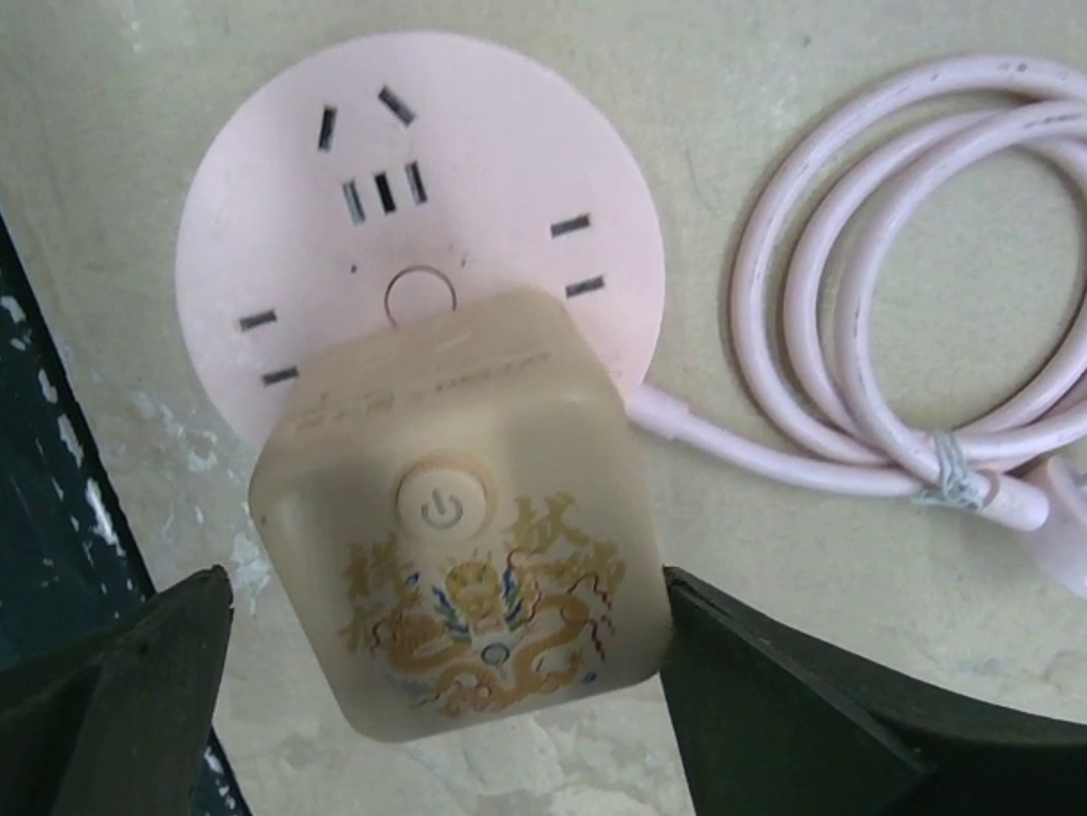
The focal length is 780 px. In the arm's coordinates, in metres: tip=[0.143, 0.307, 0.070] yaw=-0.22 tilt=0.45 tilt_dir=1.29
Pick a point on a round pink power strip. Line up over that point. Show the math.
Round pink power strip: pixel (417, 183)
Going straight down, the gripper lands at: (440, 579)
Gap right in the image: about -0.003 m
Gap up in the image: about 0.070 m
Image right, in the arm's axes = (cos(yaw), sin(yaw)) = (cos(-0.22), sin(-0.22)) = (0.976, -0.218)
Image up, in the arm's axes = (-sin(yaw), cos(yaw)) = (0.218, 0.976)
Move = gap right * image right + gap up * image up = -0.003 * (0.976, -0.218) + 0.070 * (0.218, 0.976) = (0.012, 0.069) m
Goal = tip + move = (0.143, 0.307) + (0.012, 0.069) = (0.155, 0.376) m
Length of the move = sqrt(0.012^2 + 0.069^2) = 0.070 m
Lined up to begin with (within 0.02 m)? 0.070 >= 0.02, so no
